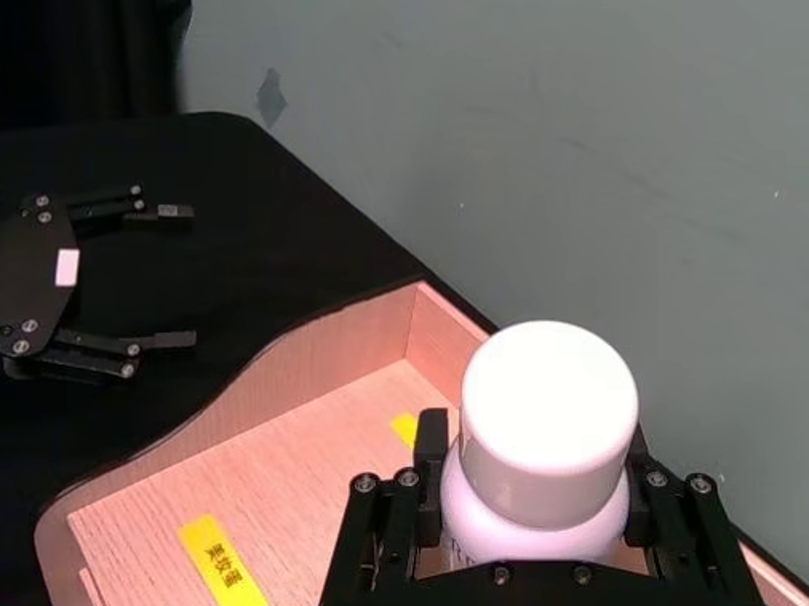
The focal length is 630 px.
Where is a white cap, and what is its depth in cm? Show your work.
Location: (547, 390)
Edges: (549, 322), (549, 528)
Size in the image = 528 − 322 = 206 px
Actual size ≈ 4.0 cm
Distance from the camera = focal length × actual size ÷ size in the image = 630 × 4.0 ÷ 206 = 12.2 cm
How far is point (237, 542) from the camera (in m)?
0.25
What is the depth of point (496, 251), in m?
0.54
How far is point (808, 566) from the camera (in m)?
0.40
